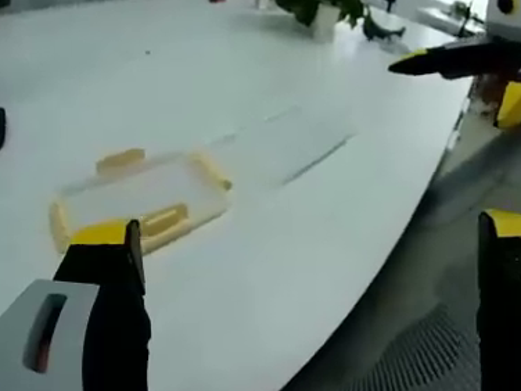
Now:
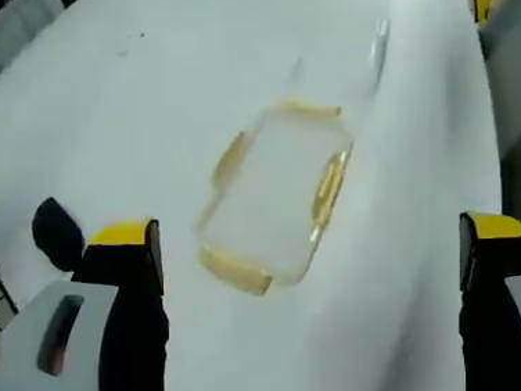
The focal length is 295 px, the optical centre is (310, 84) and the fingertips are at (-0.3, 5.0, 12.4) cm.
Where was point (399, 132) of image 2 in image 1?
[267, 230]
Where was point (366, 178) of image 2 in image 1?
[205, 245]
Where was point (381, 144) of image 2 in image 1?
[242, 230]
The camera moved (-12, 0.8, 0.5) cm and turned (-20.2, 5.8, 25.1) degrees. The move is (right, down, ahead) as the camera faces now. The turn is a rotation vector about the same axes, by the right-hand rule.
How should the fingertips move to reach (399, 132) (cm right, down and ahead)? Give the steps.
In image 1: (267, 230)
Lens distortion: significant, but it mostly cancels in the depth
Corrected for the turn = (267, 230) rotated by (20.2, -5.8, -25.1) degrees = (282, 129)
Shift in x = 282 − 399 = -117 px
Pixels from centre = 282 − 310 = -28 px
Depth = (focal length × move right − pixels from centre × move ahead) / shift = (295 × (-12) − (-28) × 0.5) / (-117) = (-3540 − (-14)) / (-117) = -3526 / (-117) = 30.1 cm
Right of the camera ≈ 9.5 cm
Down from the camera ≈ 5.1 cm
From the fingertips = (right, down, depth) − fingertips = (9.5, 5.1, 30.1) − (-0.3, 5.0, 12.4) = (9.8, 0.1, 17.7) cm
Is that point where the fingertips would close? no
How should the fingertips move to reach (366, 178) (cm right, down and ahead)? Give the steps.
In image 1: (205, 245)
Lens distortion: significant, but it mostly cancels in the depth
Corrected for the turn = (205, 245) rotated by (20.2, -5.8, -25.1) degrees = (238, 164)
Shift in x = 238 − 366 = -128 px
Pixels from centre = 238 − 310 = -72 px
Depth = (focal length × move right − pixels from centre × move ahead) / shift = (295 × (-12) − (-72) × 0.5) / (-128) = (-3540 − (-36)) / (-128) = -3504 / (-128) = 27.4 cm
Right of the camera ≈ 5.4 cm
Down from the camera ≈ 9.1 cm
From the fingertips = (right, down, depth) − fingertips = (5.4, 9.1, 27.4) − (-0.3, 5.0, 12.4) = (5.7, 4.1, 15.0) cm
Is that point where the fingertips would close? no
